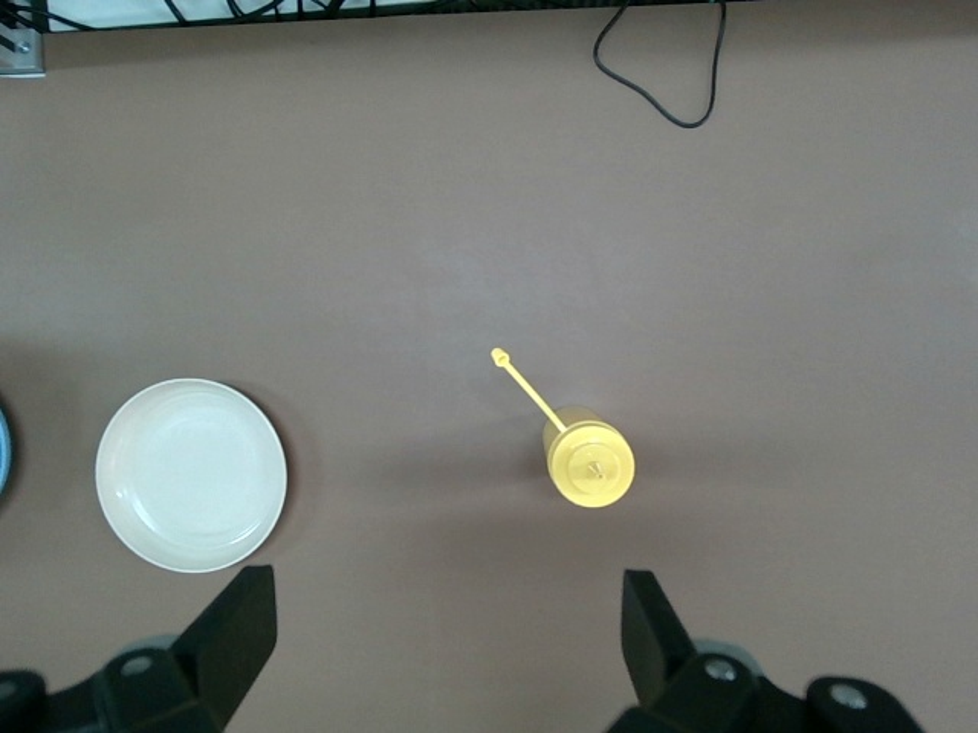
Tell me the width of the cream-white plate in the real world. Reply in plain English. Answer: Somewhere near 19.9 cm.
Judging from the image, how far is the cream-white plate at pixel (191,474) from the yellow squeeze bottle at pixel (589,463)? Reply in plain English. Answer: About 42.6 cm apart.
